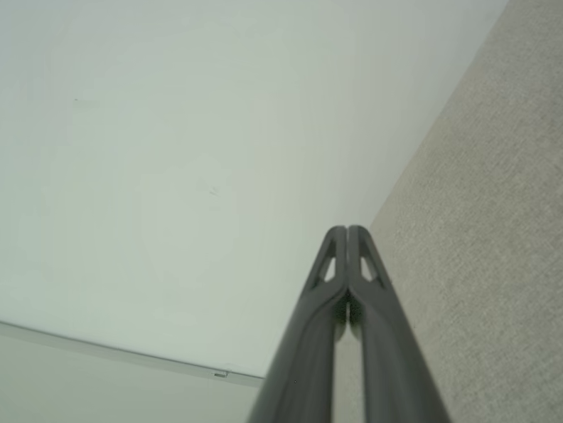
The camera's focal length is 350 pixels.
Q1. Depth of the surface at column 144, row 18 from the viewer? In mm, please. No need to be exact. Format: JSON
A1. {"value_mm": 497}

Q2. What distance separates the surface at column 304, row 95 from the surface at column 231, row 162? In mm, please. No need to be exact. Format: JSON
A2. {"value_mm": 171}

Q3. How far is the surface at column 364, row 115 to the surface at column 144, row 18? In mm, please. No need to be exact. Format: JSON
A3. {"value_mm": 334}

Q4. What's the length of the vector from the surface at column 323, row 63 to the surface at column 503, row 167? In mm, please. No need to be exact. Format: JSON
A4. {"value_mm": 366}

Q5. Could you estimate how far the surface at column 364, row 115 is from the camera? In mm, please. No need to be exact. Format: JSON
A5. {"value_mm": 555}

